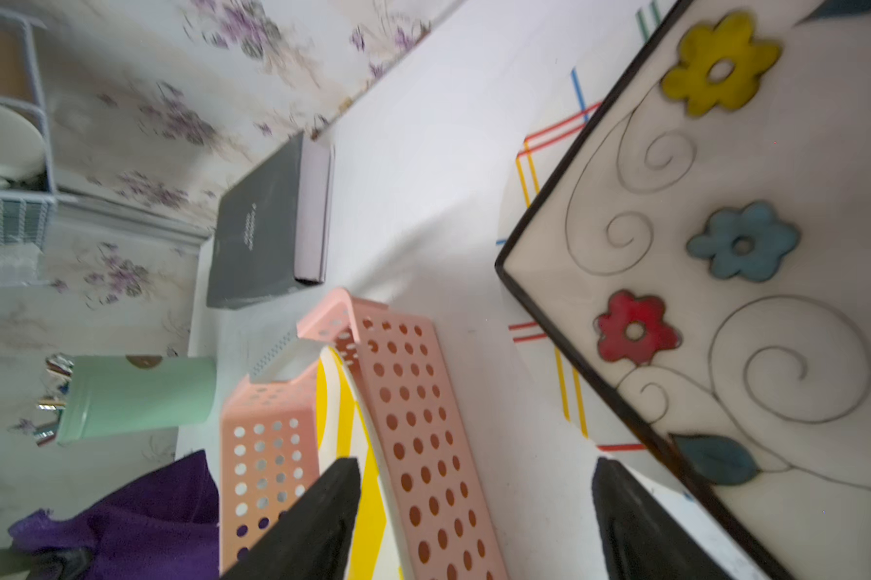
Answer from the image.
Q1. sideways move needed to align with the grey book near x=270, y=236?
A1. Left 0.249 m.

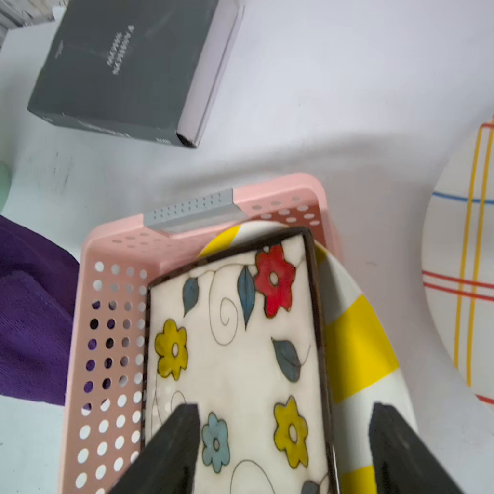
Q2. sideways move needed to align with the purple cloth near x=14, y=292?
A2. Left 0.194 m.

